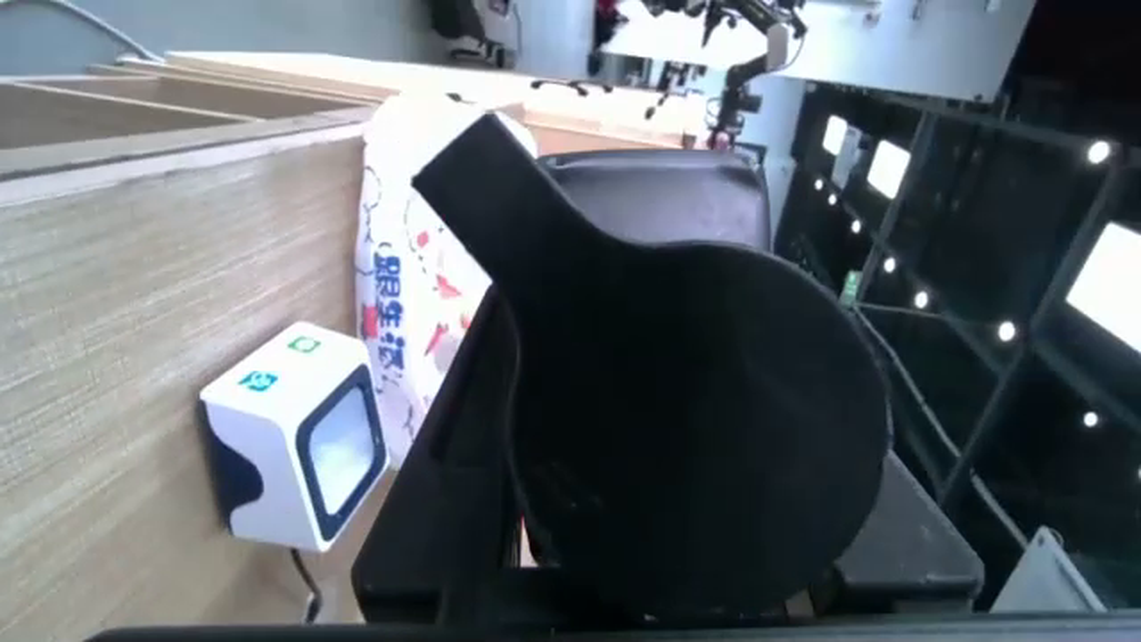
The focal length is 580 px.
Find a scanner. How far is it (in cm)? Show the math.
Location: (295, 453)
Edge pixels: (273, 337), (318, 552)
Size in the image = √((318 - 273)² + (552 - 337)²) = 220 px
Physical size ≈ 13.4 cm
Depth = focal length × physical size / size in the image = 580 × 13.4 / 220 = 35.3 cm
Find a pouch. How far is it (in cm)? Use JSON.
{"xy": [407, 259], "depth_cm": 43.7}
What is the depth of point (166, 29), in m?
1.075
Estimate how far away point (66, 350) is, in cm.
23.6
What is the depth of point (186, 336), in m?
0.299
